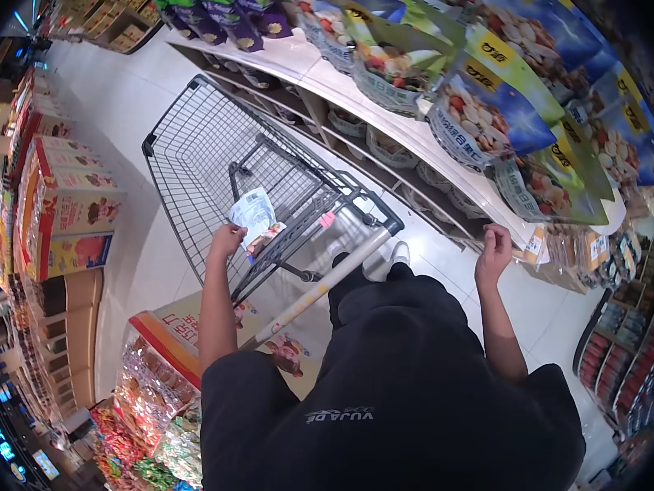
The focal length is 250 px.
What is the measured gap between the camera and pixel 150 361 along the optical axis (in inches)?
28.46

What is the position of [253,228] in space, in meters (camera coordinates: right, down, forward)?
(-0.275, -0.064, 0.916)

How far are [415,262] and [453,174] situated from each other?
84.4 cm

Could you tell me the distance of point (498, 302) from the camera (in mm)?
385

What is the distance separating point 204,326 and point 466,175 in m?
0.696

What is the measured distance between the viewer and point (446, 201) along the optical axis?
89.7 centimetres

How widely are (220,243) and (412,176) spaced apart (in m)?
0.734

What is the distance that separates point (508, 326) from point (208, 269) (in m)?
0.610

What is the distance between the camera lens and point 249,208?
0.928 metres

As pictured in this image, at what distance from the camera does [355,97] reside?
1.899ft

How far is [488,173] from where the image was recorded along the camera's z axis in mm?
556

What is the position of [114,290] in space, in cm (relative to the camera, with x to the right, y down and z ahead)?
(-189.3, 39.2, 162.2)

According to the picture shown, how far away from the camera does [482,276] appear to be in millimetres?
399

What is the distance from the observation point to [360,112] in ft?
1.935

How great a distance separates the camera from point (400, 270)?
125.2 centimetres

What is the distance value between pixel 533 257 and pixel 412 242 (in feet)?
2.355

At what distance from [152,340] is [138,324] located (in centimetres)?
8.3

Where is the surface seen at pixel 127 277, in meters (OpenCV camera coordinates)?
(-1.705, 0.265, 1.631)
